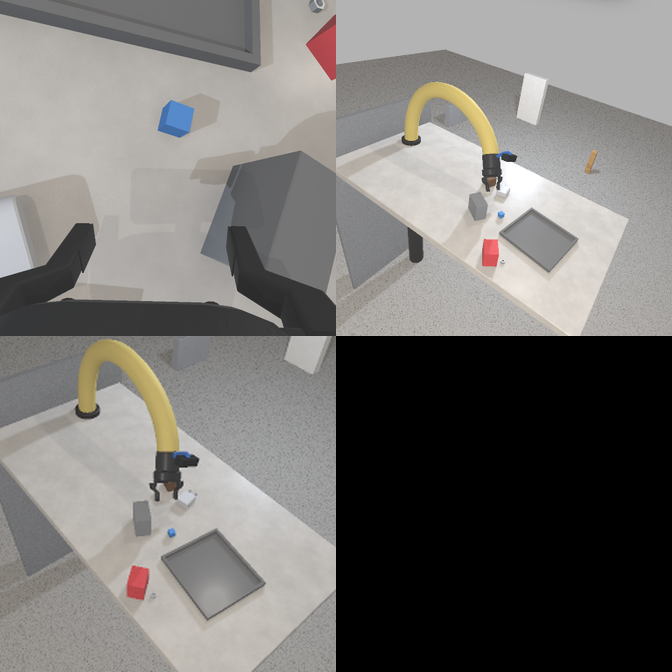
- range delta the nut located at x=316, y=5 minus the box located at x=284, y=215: 12 cm.
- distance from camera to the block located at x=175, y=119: 19 cm.
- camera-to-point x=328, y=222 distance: 15 cm.
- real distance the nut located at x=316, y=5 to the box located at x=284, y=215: 23 cm.
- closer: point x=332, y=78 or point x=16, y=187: Point x=16, y=187.
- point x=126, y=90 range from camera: 20 cm.
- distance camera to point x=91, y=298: 17 cm.
